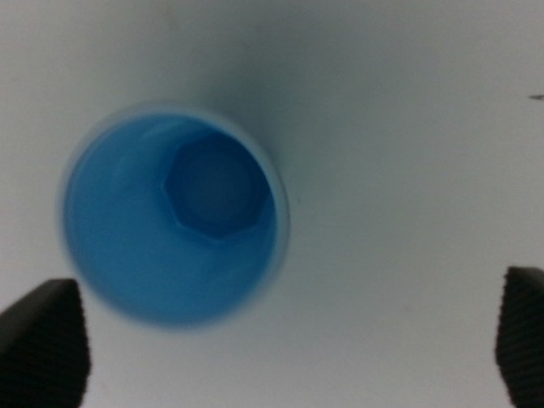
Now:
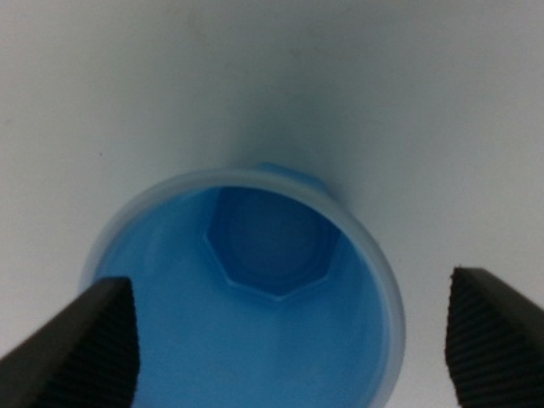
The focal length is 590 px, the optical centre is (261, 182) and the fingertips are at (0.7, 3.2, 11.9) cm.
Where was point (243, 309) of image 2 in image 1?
[186, 244]
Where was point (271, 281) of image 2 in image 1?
[211, 227]
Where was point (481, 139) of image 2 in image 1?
[380, 125]
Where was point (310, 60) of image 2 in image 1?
[257, 52]
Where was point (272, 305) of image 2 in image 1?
[209, 245]
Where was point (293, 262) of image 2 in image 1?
[230, 211]
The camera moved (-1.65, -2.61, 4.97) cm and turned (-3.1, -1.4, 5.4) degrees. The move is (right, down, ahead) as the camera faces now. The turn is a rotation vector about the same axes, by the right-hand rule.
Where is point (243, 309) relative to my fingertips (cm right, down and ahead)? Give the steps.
Same point in image 1: (186, 244)
Lens distortion: small
Corrected for the turn = (186, 244) rotated by (3.1, 1.4, -5.4) degrees = (206, 218)
Disparity in y = 218 - 309 = -91 px
Pixels from centre = 218 - 182 = 36 px
Depth = (focal length * move down - pixels from centre * move ahead) / disparity = (590 * (-2.61) - 36 * 4.97) / (-91) = (-1539.9 - 178.92) / (-91) = -1718.82 / (-91) = 18.9 cm
Right of the camera = (x - centre x) * depth / focal length = (243 - 261) * 18.9 / 590 = -0.6 cm
Down from the camera = (y - centre y) * depth / focal length = (309 - 182) * 18.9 / 590 = 4.1 cm
From the fingertips = (right, down, depth) - fingertips = (-0.6, 4.1, 18.9) - (0.7, 3.2, 11.9) = (-1.3, 0.9, 7.0) cm
Between the fingers? no
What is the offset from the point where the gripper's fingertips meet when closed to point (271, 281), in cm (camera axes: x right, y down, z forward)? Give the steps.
Same point in image 1: (211, 227)
Lens distortion: small
Corrected for the turn = (211, 227) rotated by (3.1, 1.4, -5.4) degrees = (229, 199)
Disparity in y = 199 - 281 = -82 px
Pixels from centre = 199 - 182 = 17 px
Depth = (focal length * move down - pixels from centre * move ahead) / disparity = (590 * (-2.61) - 17 * 4.97) / (-82) = (-1539.9 - 84.49) / (-82) = -1624.39 / (-82) = 19.8 cm
Right of the camera = (x - centre x) * depth / focal length = (271 - 261) * 19.8 / 590 = 0.3 cm
Down from the camera = (y - centre y) * depth / focal length = (281 - 182) * 19.8 / 590 = 3.3 cm
From the fingertips = (right, down, depth) - fingertips = (0.3, 3.3, 19.8) - (0.7, 3.2, 11.9) = (-0.4, 0.1, 7.9) cm
Between the fingers? no
